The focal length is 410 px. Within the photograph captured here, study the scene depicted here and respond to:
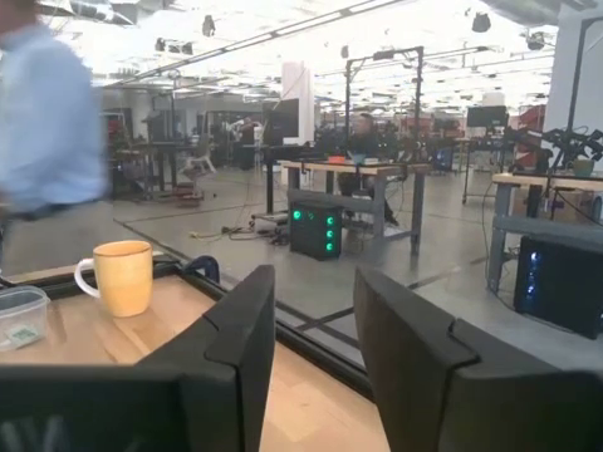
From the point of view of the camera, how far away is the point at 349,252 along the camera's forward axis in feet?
12.92

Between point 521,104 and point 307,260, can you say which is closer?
point 307,260

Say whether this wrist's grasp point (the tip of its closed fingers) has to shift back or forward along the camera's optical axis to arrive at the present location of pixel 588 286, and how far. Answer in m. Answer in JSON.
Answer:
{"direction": "forward", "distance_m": 2.420}

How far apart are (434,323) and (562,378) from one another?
3.2cm

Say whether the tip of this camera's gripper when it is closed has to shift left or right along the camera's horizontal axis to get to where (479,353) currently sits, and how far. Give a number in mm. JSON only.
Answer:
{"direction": "right", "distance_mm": 24}

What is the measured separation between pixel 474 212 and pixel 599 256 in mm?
2125

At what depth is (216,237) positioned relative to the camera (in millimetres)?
4280

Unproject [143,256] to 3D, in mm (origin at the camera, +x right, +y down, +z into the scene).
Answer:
(-238, 46, 601)

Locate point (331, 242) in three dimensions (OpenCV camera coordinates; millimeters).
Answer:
(258, 152, 3703)

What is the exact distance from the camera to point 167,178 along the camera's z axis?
532.6cm

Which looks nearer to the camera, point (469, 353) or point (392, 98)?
point (469, 353)

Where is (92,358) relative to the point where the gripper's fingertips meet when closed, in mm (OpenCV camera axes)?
(-268, 150, 388)

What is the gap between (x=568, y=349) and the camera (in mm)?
2346

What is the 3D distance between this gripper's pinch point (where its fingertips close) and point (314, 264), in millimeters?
3503

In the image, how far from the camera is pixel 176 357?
60 millimetres

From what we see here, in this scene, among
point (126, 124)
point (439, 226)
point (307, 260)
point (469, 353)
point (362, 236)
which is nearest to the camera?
point (469, 353)

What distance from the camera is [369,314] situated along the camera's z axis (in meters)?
0.09

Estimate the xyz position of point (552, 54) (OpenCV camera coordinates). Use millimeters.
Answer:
(2745, -1884, 4625)

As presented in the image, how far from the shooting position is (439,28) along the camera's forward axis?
4.74m

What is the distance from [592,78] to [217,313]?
544.0cm

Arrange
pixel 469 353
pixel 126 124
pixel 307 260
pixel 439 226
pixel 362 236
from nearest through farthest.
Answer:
pixel 469 353
pixel 307 260
pixel 362 236
pixel 439 226
pixel 126 124

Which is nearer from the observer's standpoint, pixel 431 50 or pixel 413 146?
pixel 413 146

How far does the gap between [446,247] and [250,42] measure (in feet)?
11.20

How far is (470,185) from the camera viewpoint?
464.5 cm

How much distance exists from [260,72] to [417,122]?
2.08m

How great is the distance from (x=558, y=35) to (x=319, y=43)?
2.57m

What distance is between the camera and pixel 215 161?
5362 millimetres
